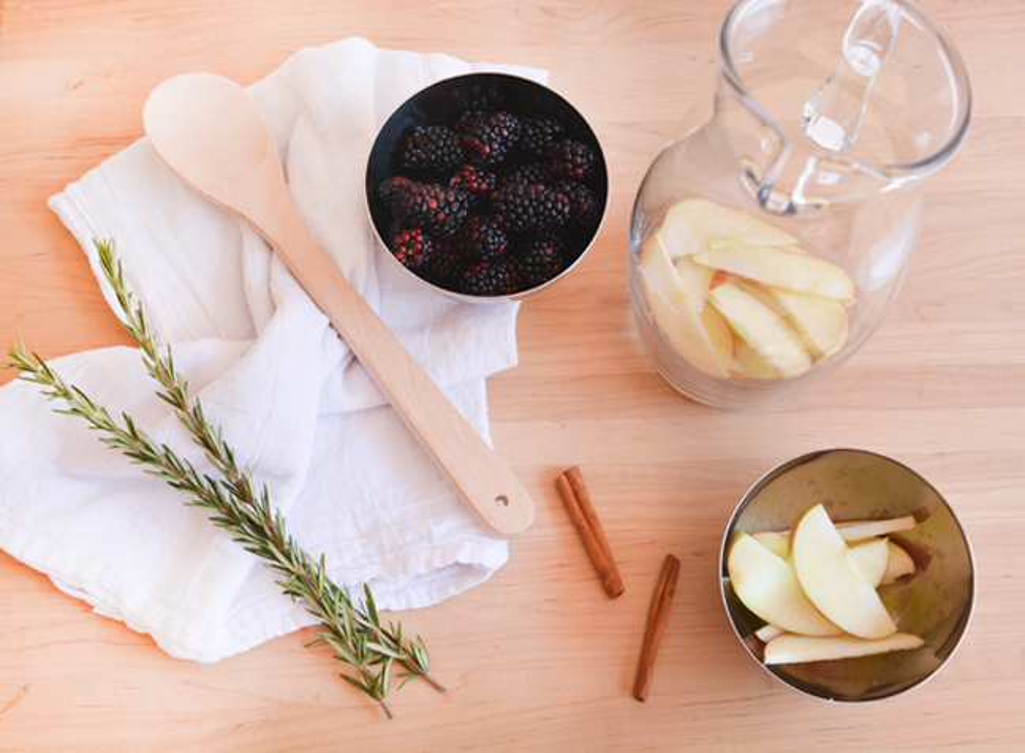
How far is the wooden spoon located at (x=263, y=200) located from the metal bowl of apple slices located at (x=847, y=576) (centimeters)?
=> About 35.1 centimeters
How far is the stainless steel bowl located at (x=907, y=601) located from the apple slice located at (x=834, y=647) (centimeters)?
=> About 5.3 centimeters
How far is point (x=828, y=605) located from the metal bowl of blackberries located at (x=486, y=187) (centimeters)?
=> About 26.4 centimeters
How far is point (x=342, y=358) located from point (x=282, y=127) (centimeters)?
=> About 14.1 centimeters
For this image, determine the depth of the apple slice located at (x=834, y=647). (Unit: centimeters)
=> About 46.7 centimeters
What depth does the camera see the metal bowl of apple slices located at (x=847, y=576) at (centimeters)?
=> About 47.0 centimeters
